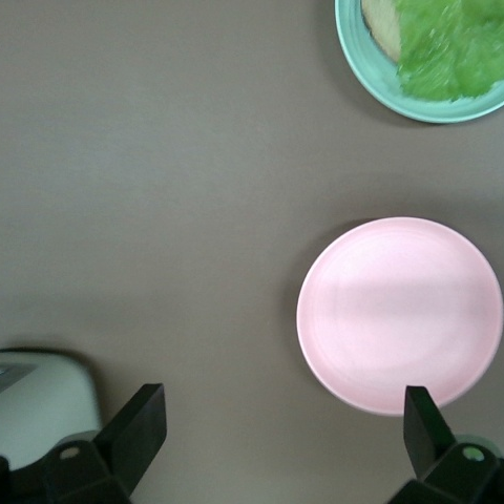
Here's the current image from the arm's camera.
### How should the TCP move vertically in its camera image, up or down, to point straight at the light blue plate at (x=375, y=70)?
Up, toward the light blue plate at (x=375, y=70).

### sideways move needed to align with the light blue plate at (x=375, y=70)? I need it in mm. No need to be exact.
My estimate is 70 millimeters right.

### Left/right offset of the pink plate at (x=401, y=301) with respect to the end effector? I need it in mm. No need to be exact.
My estimate is 105 millimeters right.

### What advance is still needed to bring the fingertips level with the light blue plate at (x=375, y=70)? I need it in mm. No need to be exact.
228 millimeters more.

